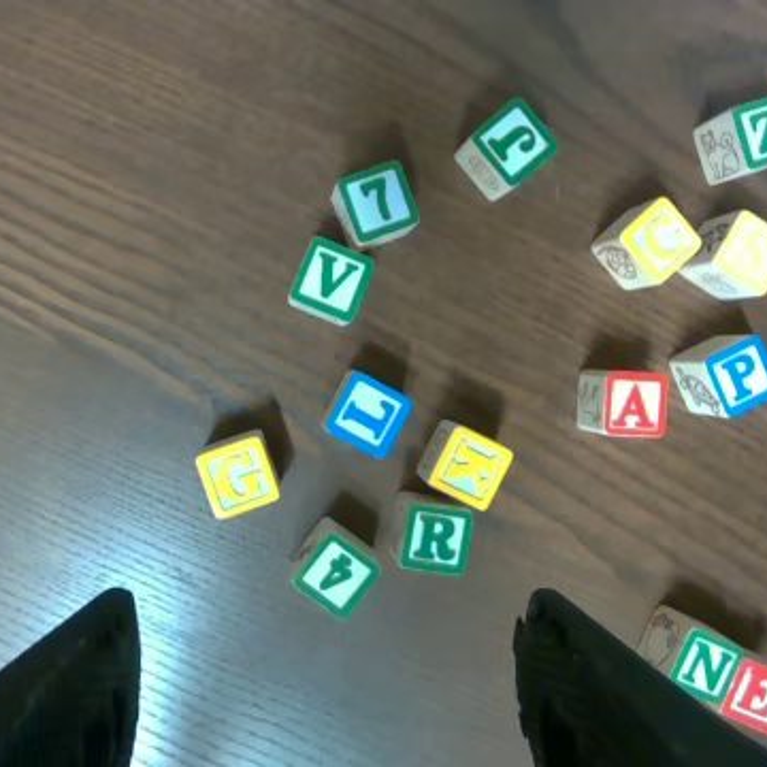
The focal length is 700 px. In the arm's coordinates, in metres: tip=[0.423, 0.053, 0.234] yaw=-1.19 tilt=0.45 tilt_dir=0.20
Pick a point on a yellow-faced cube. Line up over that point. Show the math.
Yellow-faced cube: at (235, 467)
Spot straight below the gripper: (275, 448)
Gap right in the image ≈ -0.017 m
Gap up in the image ≈ -0.005 m
Image right, in the arm's axes = (cos(yaw), sin(yaw)) = (cos(-1.19), sin(-1.19)) = (0.372, -0.928)
Image up, in the arm's axes = (-sin(yaw), cos(yaw)) = (0.928, 0.372)
Move = gap right × image right + gap up × image up = -0.017 × (0.372, -0.928) + (-0.005) × (0.928, 0.372) = (-0.011, 0.014) m
Goal = tip + move = (0.423, 0.053) + (-0.011, 0.014) = (0.412, 0.067) m
Length of the move = √((-0.011)² + 0.014²) = 0.018 m
Lined up to begin with (within 0.02 m)? 0.018 < 0.02, so yes
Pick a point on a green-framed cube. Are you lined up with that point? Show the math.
Green-framed cube: at (333, 278)
Spot straight below the gripper: (275, 448)
Gap right in the image ≈ 0.025 m
Gap up in the image ≈ 0.078 m
Image right, in the arm's axes = (cos(yaw), sin(yaw)) = (cos(-1.19), sin(-1.19)) = (0.372, -0.928)
Image up, in the arm's axes = (-sin(yaw), cos(yaw)) = (0.928, 0.372)
Move = gap right × image right + gap up × image up = 0.025 × (0.372, -0.928) + 0.078 × (0.928, 0.372) = (0.082, 0.006) m
Goal = tip + move = (0.423, 0.053) + (0.082, 0.006) = (0.505, 0.059) m
Length of the move = √(0.082² + 0.006²) = 0.082 m
Lined up (within 0.02 m)? 0.082 ≥ 0.02, so no
